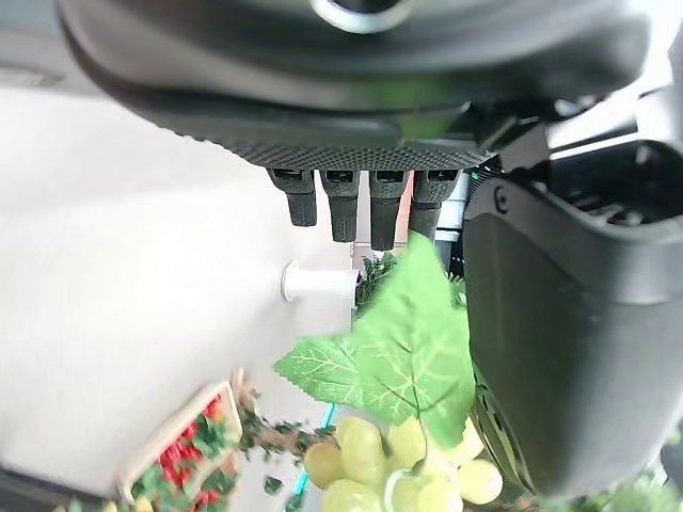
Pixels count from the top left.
Query: depth check: point (558, 494) vs point (384, 357), which is farther
Result: Point (384, 357)
Query: What's farther from the viewpoint: point (603, 205) or point (533, 478)?
Result: Point (533, 478)
Query: does the camera sit more than 0.087 m from point (433, 402)
Result: Yes
Query: Point (506, 374) is less than 0.2 m from camera, true?
Result: Yes
Query: Quick check: how far is point (558, 494) from point (433, 402)?
Result: 0.07 m
Query: Point (393, 397) is how far from the camera?
Result: 0.15 m
